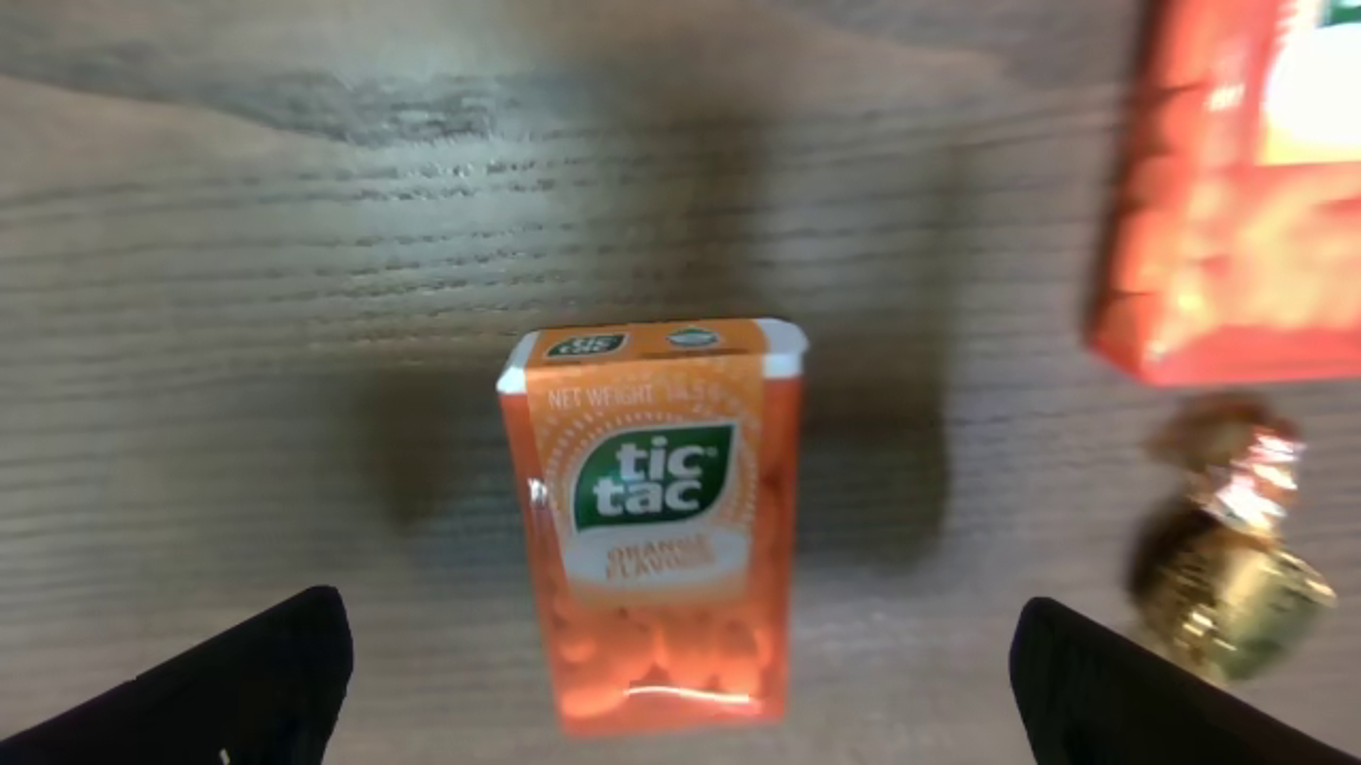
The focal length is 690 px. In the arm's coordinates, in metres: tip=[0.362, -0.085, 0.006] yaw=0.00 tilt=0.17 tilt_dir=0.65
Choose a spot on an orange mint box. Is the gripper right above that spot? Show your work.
Orange mint box: at (658, 521)
Where the gripper would land: (666, 627)
Error right in the image ≈ -0.001 m
Error up in the image ≈ 0.018 m
Image right, in the arm's axes = (cos(yaw), sin(yaw)) = (cos(0.00), sin(0.00)) = (1.000, 0.000)
Image up, in the arm's axes = (-sin(yaw), cos(yaw)) = (0.000, 1.000)
Move = error right × image right + error up × image up = -0.001 × (1.000, 0.000) + 0.018 × (0.000, 1.000) = (-0.001, 0.018) m
Goal = tip + move = (0.362, -0.085) + (-0.001, 0.018) = (0.361, -0.067) m
Distance to move = √((-0.001)² + 0.018²) = 0.018 m
Lined up (within 0.02 m)? 0.018 < 0.02, so yes
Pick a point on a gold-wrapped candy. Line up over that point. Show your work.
Gold-wrapped candy: at (1223, 540)
Where the gripper would land: (666, 627)
Error right in the image ≈ 0.086 m
Error up in the image ≈ 0.007 m
Image right, in the arm's axes = (cos(yaw), sin(yaw)) = (cos(0.00), sin(0.00)) = (1.000, 0.000)
Image up, in the arm's axes = (-sin(yaw), cos(yaw)) = (0.000, 1.000)
Move = error right × image right + error up × image up = 0.086 × (1.000, 0.000) + 0.007 × (0.000, 1.000) = (0.086, 0.007) m
Goal = tip + move = (0.362, -0.085) + (0.086, 0.007) = (0.448, -0.078) m
Distance to move = √(0.086² + 0.007²) = 0.086 m
Lined up before the move (within 0.02 m)? 0.086 ≥ 0.02, so no
